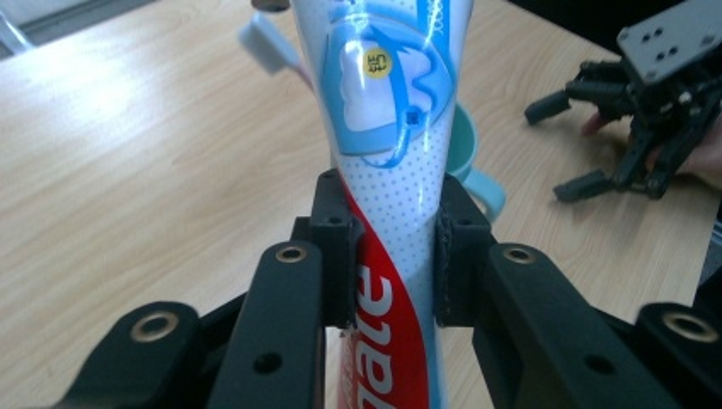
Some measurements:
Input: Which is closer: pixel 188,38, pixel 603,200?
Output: It looks like pixel 603,200 is nearer.
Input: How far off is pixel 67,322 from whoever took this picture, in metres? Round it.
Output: Somewhere near 0.23 m.
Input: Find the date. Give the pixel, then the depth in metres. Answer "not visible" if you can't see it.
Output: not visible
